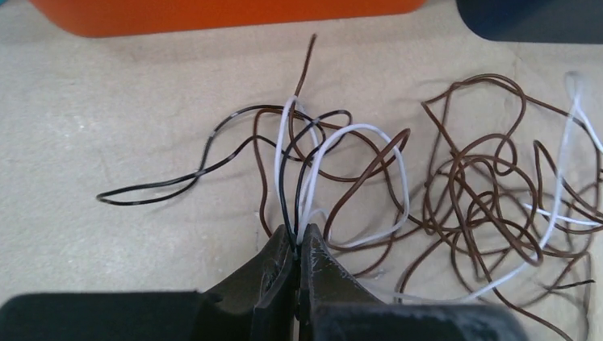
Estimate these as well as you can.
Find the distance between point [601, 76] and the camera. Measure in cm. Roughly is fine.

~19 cm

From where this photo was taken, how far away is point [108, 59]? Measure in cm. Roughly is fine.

~15 cm

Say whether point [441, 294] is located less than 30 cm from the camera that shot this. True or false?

True

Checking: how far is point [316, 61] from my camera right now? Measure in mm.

~165 mm

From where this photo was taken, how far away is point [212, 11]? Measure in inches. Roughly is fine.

~6 in

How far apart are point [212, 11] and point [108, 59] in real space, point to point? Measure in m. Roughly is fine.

~0.05 m

